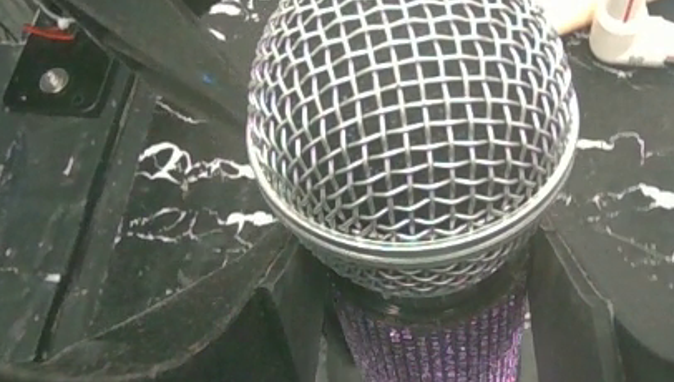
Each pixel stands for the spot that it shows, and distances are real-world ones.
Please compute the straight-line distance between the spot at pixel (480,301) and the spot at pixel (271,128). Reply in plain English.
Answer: Estimated: 4.5 cm.
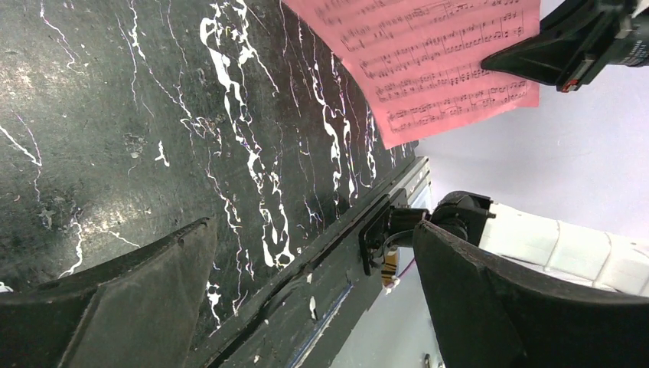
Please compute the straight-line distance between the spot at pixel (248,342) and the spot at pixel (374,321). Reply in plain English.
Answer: Estimated: 28.0 cm.
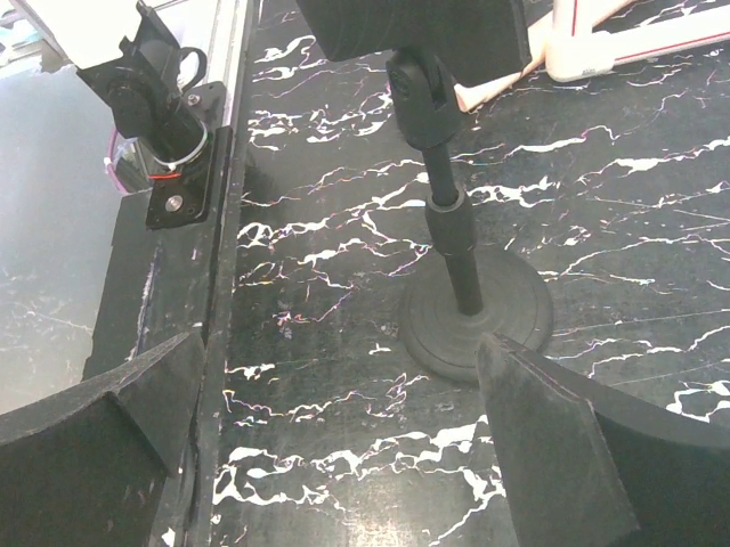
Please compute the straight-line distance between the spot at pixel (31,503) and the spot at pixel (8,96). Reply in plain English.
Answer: Estimated: 88.1 cm.
